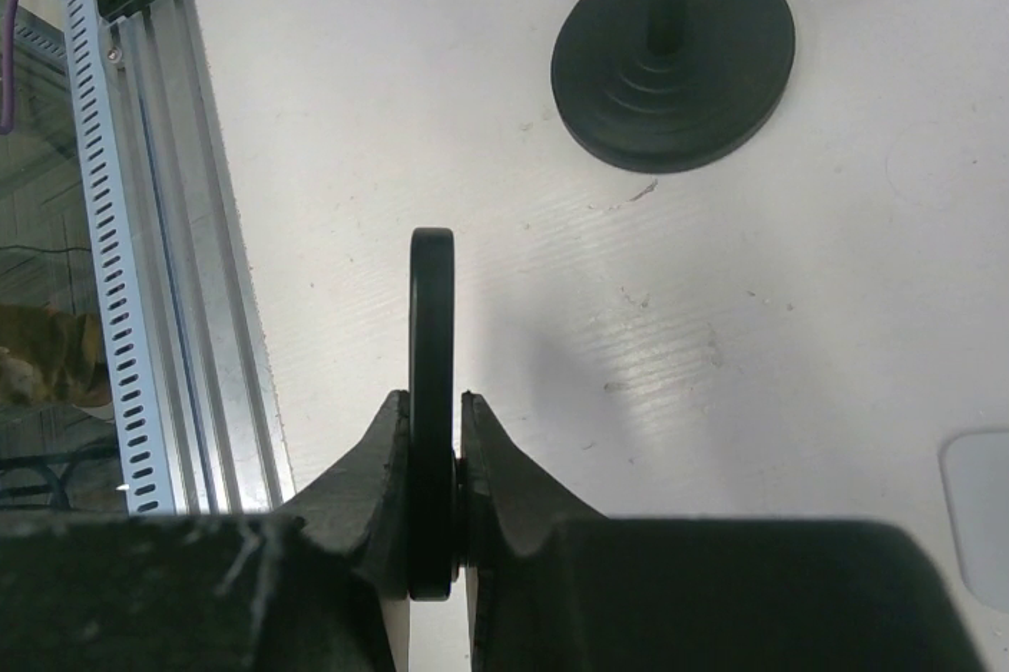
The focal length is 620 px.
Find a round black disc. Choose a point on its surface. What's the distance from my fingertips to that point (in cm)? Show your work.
Where the fingertips would meet: pixel (441, 408), depth ≈ 14.9 cm
Round black disc: pixel (671, 62), depth ≈ 29.3 cm
Ahead = object depth - fingertip depth = 29.3 - 14.9 = 14.4 cm
Right of the fingertips ≈ 10.8 cm
Down from the fingertips ≈ -14.7 cm
Straight-line distance = √(ahead² + right² + down²) = √(14.4² + 10.8² + (-14.7)²) = 23.2 cm
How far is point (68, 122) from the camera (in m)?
0.521
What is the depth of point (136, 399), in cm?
40.7
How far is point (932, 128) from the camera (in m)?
0.263
